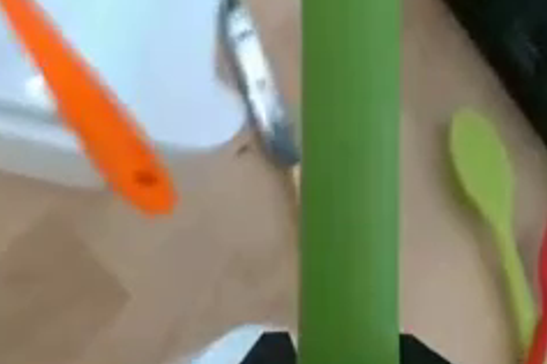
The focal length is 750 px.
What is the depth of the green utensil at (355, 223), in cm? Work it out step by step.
True span ≈ 1.1 cm
Opposite edges: (298, 223), (398, 223)
Span in the image = 398 - 298 = 100 px
Depth = focal length · true span / span in the image = 750 · 1.1 / 100 = 8.3 cm
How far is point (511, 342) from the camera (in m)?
0.434
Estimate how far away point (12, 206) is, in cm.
29.2
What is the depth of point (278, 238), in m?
0.360
